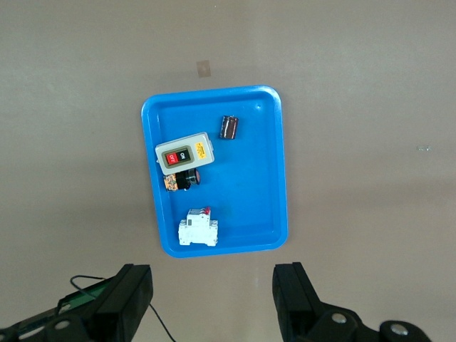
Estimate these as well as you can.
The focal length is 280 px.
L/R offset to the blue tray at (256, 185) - 6.5 cm to the right
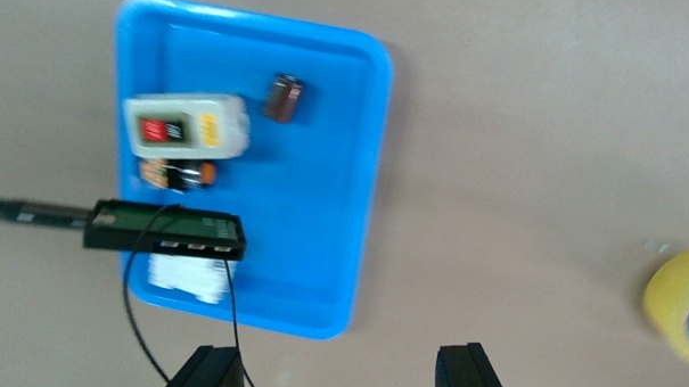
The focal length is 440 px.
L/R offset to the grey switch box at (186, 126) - 15.9 cm to the left
